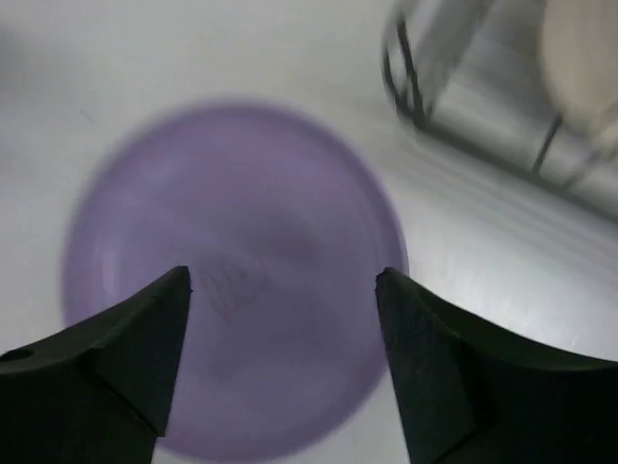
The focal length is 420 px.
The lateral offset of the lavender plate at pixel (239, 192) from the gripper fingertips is 0.03 m to the left.
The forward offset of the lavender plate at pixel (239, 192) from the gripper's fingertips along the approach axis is 0.09 m.
